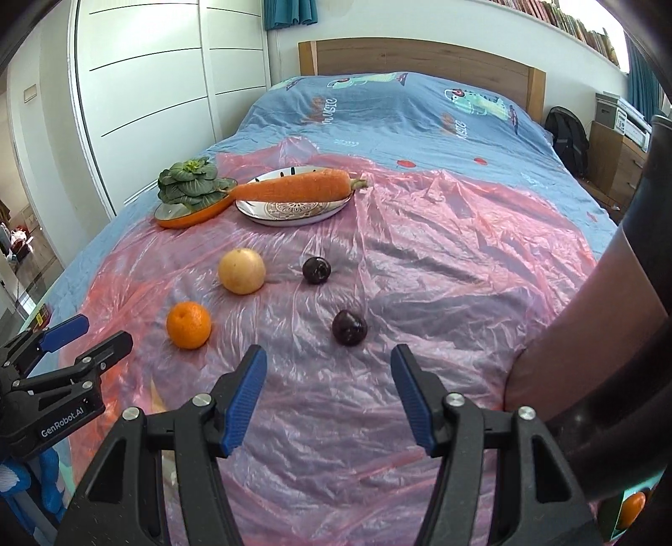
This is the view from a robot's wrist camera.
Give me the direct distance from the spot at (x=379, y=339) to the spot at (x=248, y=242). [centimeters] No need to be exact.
21
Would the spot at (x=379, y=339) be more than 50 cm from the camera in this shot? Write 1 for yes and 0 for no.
0
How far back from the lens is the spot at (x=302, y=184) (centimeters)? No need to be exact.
36
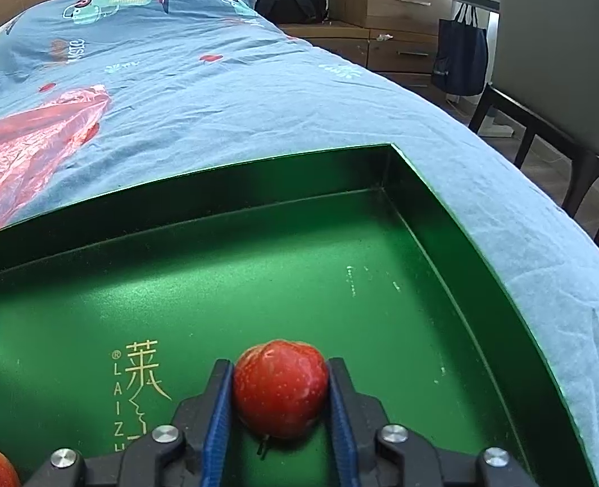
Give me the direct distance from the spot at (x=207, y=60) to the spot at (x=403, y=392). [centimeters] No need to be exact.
56
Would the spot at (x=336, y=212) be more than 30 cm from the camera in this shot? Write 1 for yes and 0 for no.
0
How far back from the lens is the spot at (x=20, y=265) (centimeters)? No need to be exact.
17
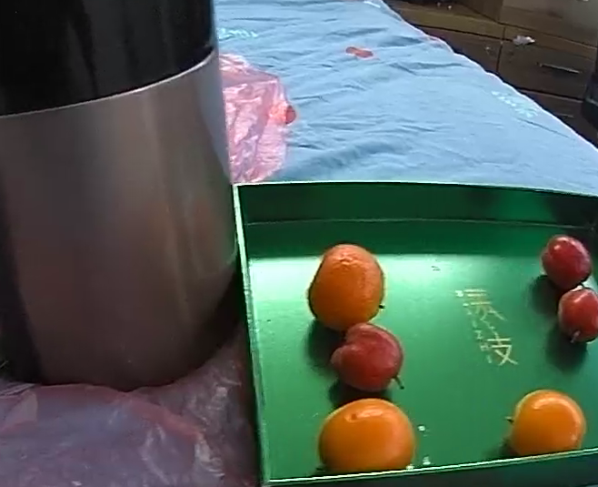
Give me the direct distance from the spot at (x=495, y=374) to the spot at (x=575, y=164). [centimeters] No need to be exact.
35
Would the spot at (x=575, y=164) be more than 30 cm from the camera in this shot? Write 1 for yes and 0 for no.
1
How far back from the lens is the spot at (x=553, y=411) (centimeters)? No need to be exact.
24
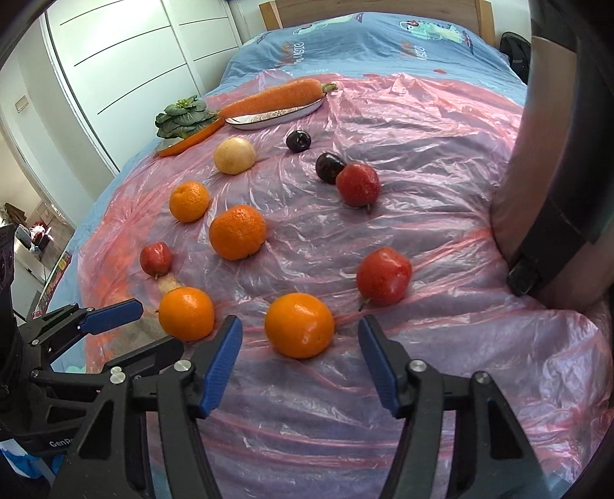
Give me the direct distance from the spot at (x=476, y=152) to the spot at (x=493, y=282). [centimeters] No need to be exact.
14
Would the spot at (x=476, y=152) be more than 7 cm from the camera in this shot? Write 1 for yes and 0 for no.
1
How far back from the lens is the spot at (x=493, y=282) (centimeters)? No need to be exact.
11
